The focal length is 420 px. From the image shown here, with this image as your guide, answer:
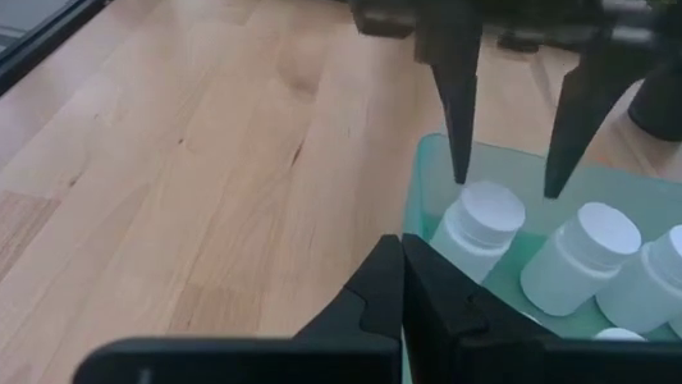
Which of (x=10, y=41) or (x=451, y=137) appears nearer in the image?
(x=451, y=137)

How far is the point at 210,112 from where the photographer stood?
34.7 cm

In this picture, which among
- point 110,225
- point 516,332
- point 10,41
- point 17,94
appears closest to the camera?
point 516,332

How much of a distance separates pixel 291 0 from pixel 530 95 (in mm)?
299

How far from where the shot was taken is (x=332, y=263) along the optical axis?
10.46 inches

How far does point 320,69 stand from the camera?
0.414m

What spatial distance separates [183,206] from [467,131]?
187 millimetres

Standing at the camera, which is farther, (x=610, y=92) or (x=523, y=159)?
(x=523, y=159)

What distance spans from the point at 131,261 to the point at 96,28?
27.5 cm

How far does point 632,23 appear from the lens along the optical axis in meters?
0.186

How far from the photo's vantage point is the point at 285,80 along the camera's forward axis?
0.393m

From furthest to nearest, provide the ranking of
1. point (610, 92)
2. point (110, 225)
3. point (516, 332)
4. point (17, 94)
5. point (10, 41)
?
1. point (10, 41)
2. point (17, 94)
3. point (110, 225)
4. point (610, 92)
5. point (516, 332)

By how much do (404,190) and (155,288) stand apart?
18.2 centimetres

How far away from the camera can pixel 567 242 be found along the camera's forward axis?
232 mm

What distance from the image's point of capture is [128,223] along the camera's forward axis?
0.265m

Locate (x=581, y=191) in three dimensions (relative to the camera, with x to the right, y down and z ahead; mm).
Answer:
(163, 0, 276)

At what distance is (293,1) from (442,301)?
0.503 metres

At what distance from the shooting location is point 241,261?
257 mm

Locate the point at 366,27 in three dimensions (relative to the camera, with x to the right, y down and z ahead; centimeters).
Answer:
(1.5, -9.3, 23.6)

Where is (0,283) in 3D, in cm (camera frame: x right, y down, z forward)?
(-18.1, 4.9, 22.8)

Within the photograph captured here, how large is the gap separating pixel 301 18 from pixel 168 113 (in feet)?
0.707

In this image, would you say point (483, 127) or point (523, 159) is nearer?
point (523, 159)

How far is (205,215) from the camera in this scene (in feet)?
0.909
